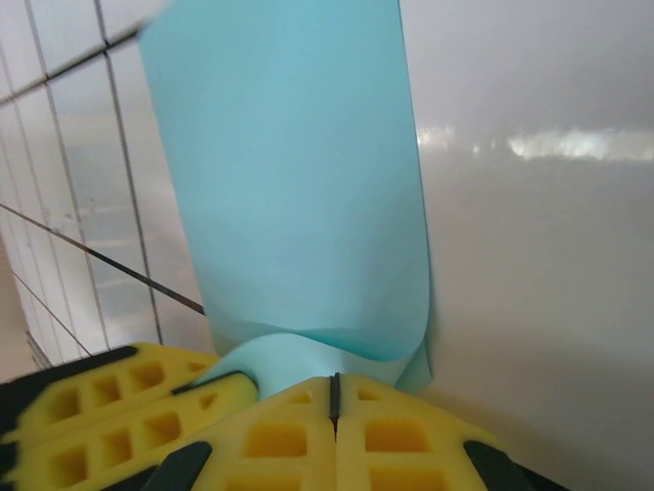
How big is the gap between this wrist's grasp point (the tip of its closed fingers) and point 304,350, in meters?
0.019

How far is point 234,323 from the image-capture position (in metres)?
0.139

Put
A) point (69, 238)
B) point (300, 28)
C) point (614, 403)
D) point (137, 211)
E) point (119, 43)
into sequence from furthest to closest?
point (69, 238)
point (137, 211)
point (119, 43)
point (300, 28)
point (614, 403)

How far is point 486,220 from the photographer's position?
6.8cm

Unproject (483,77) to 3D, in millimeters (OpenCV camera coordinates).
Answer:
(25, -27, 63)

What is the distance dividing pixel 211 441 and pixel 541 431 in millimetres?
57

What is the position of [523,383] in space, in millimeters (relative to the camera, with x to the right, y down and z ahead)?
(35, 23, 71)

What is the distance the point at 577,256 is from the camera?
0.196 ft

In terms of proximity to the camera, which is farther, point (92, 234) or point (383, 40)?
point (92, 234)

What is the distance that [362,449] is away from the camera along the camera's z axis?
2.43 inches

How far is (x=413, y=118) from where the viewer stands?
7.3cm

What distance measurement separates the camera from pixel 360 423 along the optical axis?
0.069 meters

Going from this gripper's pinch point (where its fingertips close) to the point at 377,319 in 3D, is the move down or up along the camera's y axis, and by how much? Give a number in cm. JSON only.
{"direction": "up", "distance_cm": 1.9}

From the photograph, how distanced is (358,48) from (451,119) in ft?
0.080

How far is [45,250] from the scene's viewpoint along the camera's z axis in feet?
1.157

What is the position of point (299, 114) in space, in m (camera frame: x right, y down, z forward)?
(-0.006, -0.031, 0.093)

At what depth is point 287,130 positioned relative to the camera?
9.7 centimetres

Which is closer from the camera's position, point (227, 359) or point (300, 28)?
point (300, 28)

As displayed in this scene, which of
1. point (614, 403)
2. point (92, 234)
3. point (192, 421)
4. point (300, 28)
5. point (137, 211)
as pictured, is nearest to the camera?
point (614, 403)

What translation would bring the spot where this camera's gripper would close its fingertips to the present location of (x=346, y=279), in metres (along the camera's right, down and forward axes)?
(0.003, -0.027, 0.002)

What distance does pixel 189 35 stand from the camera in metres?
0.117

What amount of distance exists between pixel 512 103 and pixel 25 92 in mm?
323

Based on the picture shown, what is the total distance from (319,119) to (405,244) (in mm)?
34

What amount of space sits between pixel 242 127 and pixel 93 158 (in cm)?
13.4

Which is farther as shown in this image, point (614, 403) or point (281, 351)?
point (281, 351)

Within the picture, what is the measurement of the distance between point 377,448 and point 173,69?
0.123 meters

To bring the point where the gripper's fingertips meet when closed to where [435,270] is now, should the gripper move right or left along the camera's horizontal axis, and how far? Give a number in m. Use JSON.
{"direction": "right", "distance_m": 0.019}
